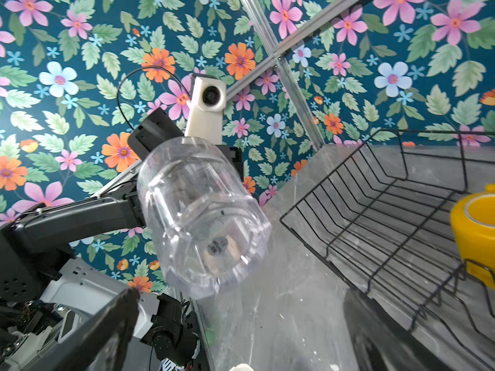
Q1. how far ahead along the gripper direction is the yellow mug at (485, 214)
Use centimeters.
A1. Something like 14.0 centimeters.

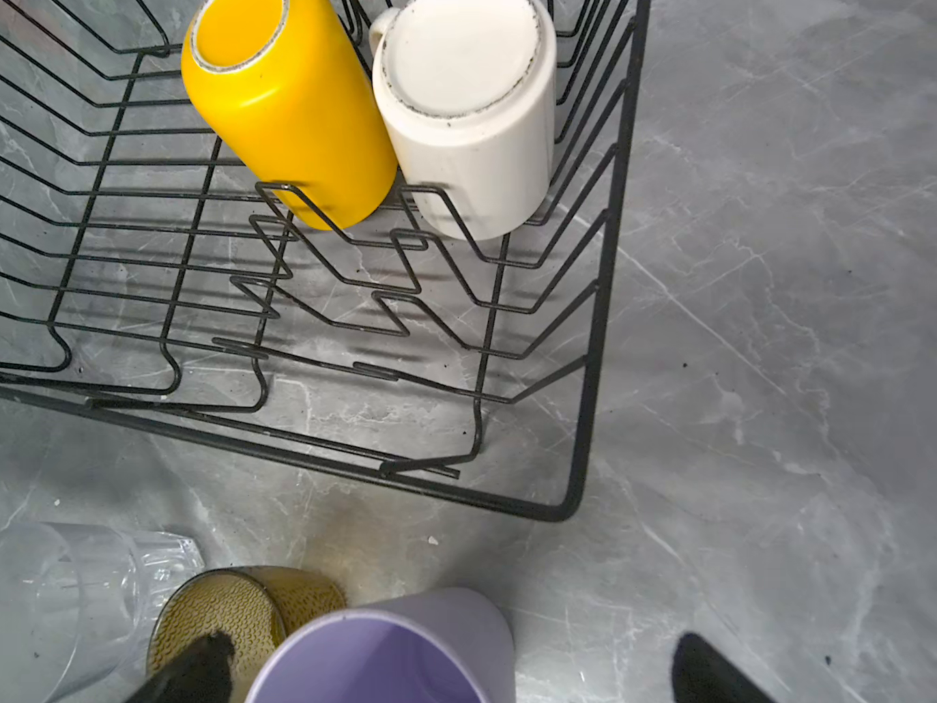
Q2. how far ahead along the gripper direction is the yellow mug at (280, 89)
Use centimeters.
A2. Something like 17.8 centimeters.

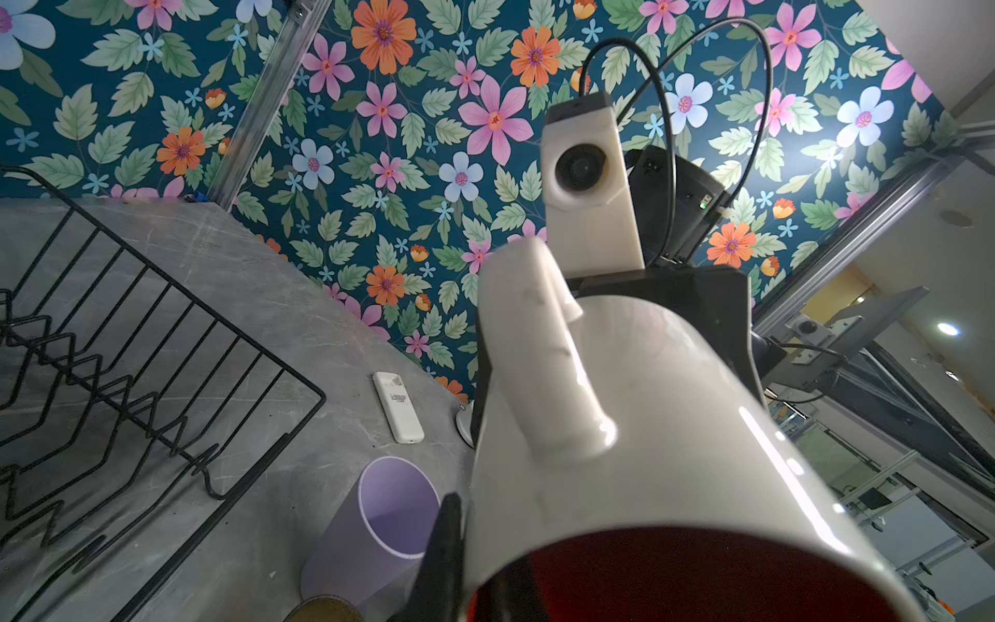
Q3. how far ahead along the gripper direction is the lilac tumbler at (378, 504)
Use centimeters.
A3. Something like 17.1 centimeters.

